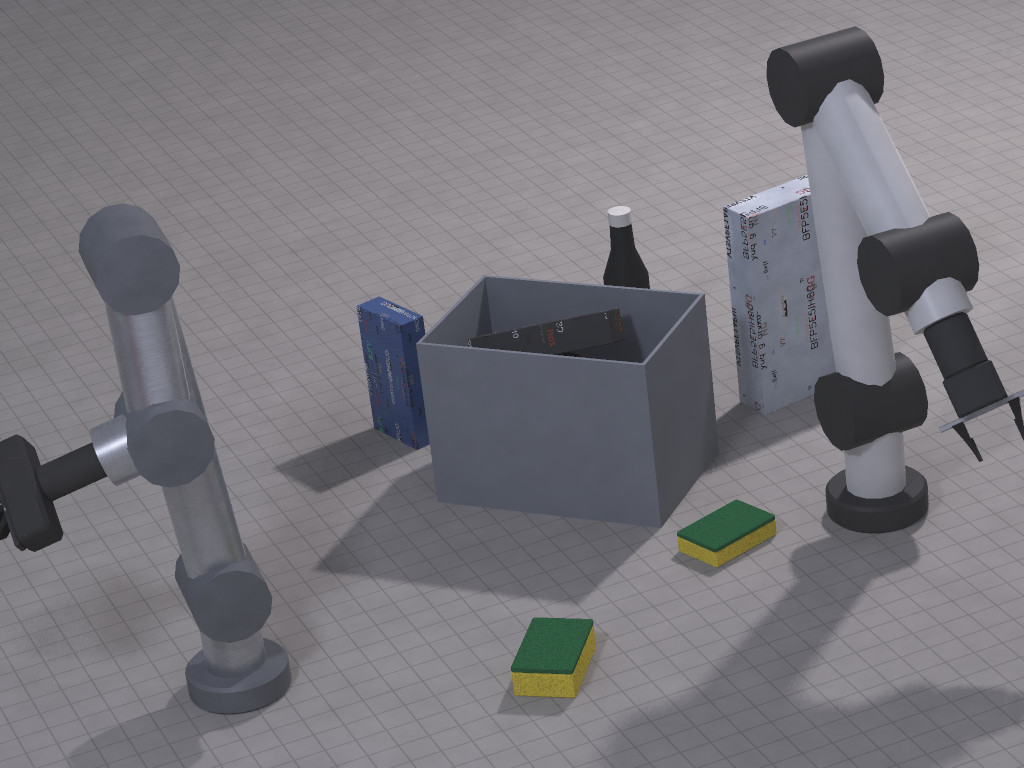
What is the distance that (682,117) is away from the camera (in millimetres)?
4931

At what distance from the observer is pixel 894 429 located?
3.645 m

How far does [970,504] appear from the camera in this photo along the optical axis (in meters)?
3.717

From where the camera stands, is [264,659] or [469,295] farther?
[469,295]

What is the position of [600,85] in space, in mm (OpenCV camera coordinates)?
(145, -490, 5097)

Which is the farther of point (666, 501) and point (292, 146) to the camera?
point (292, 146)

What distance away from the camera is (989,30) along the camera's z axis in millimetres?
5126

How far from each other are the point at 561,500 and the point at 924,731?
0.665 m

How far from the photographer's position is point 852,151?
11.370ft

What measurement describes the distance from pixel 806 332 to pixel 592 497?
0.403 meters

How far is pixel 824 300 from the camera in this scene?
13.045 feet

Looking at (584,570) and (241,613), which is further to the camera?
(584,570)

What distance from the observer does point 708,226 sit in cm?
453.8

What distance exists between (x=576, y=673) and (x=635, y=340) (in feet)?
1.941

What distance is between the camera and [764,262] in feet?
12.791

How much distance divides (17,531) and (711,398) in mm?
977

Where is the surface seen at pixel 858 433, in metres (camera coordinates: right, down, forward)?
(0.404, 0.058, 3.618)

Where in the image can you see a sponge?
[553,657]
